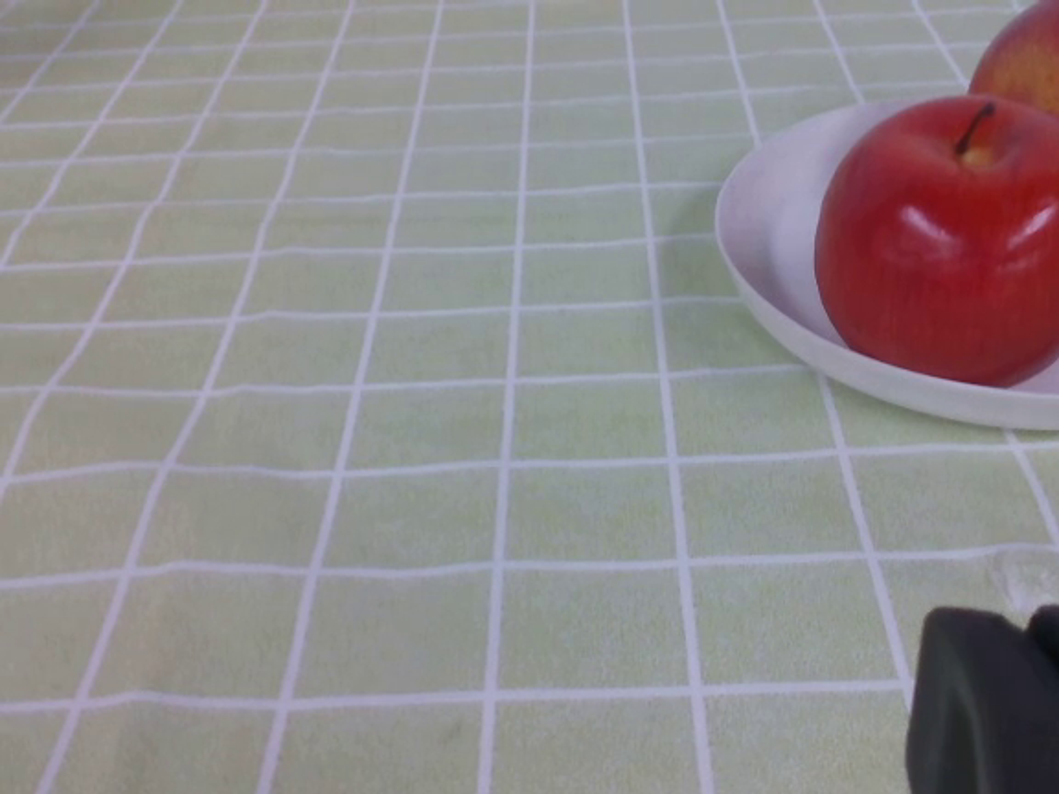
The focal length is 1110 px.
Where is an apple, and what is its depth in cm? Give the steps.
Position in the image: (969, 221)
Endpoints: (934, 376), (1003, 99)
Size in pixels = sqrt((1003 - 934)^2 + (376 - 99)^2) = 285 px
Actual size ≈ 7.7 cm
Depth = focal length * actual size / size in pixels = 1110 * 7.7 / 285 = 30.0 cm
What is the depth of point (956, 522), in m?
0.294
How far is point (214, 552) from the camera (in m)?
0.300
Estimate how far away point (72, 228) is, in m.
0.436
